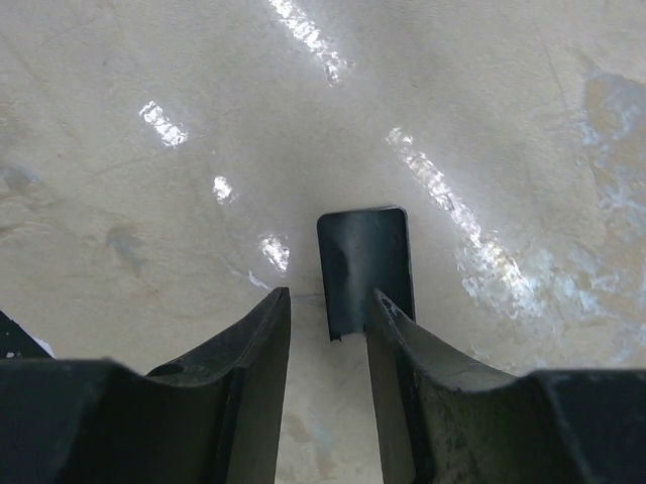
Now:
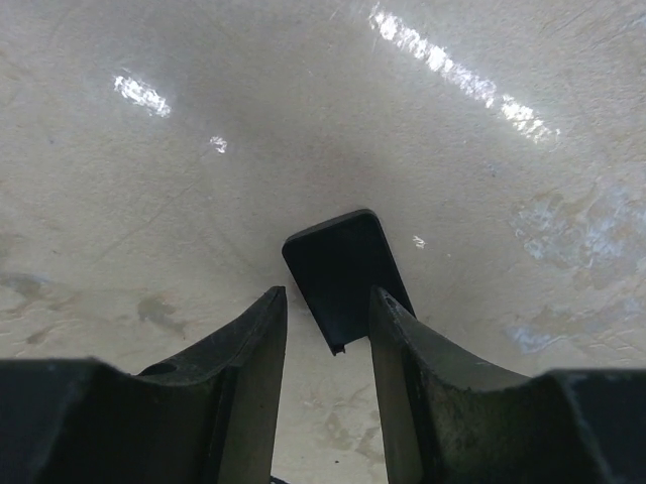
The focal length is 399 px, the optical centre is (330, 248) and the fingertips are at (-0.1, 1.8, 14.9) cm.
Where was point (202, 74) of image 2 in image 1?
[247, 53]
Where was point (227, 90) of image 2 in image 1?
[262, 71]
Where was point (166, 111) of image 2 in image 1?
[206, 71]
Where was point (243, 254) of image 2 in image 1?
[222, 211]
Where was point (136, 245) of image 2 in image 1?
[134, 173]
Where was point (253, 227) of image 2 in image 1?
[240, 190]
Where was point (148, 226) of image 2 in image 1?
[151, 160]
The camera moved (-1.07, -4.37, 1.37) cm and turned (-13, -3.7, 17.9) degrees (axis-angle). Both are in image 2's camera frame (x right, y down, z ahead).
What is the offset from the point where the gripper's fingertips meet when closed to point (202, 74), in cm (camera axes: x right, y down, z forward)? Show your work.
Same point in image 1: (247, 53)
Lens distortion: small
With the camera's turn undone = (247, 53) rotated by (13, 3.7, -17.9) degrees = (186, -31)
Shift in y = -31 - 74 = -105 px
Pixels from centre = -31 - 248 = -279 px
Depth = (focal length * move down - pixels from centre * move ahead) / shift = (399 * (-4.37) - (-279) * 1.37) / (-105) = (-1743.63 - (-382.23)) / (-105) = -1361.4 / (-105) = 13.0 cm
Right of the camera = (x - centre x) * depth / focal length = (202 - 330) * 13.0 / 399 = -4.2 cm
Down from the camera = (y - centre y) * depth / focal length = (74 - 248) * 13.0 / 399 = -5.7 cm
Offset = (right, down, depth) - fingertips = (-4.2, -5.7, 13.0) - (-0.1, 1.8, 14.9) = (-4.1, -7.5, -1.9) cm
Is that point where the fingertips would close? no
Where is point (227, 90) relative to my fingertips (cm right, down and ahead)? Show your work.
Same point in image 1: (262, 71)
Lens distortion: small
With the camera's turn undone = (262, 71) rotated by (13, 3.7, -17.9) degrees = (209, -15)
Shift in y = -15 - 90 = -105 px
Pixels from centre = -15 - 248 = -263 px
Depth = (focal length * move down - pixels from centre * move ahead) / shift = (399 * (-4.37) - (-263) * 1.37) / (-105) = (-1743.63 - (-360.31)) / (-105) = -1383.32 / (-105) = 13.2 cm
Right of the camera = (x - centre x) * depth / focal length = (227 - 330) * 13.2 / 399 = -3.4 cm
Down from the camera = (y - centre y) * depth / focal length = (90 - 248) * 13.2 / 399 = -5.2 cm
Offset = (right, down, depth) - fingertips = (-3.4, -5.2, 13.2) - (-0.1, 1.8, 14.9) = (-3.3, -7.0, -1.7) cm
Is that point where the fingertips would close? no
